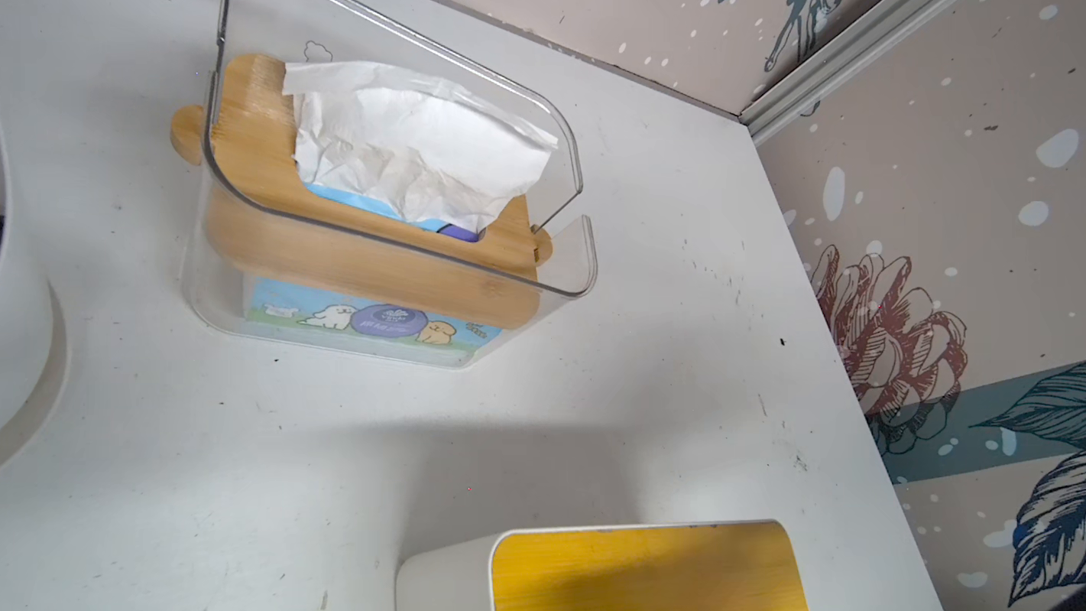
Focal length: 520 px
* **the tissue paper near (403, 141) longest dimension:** 0.117 m
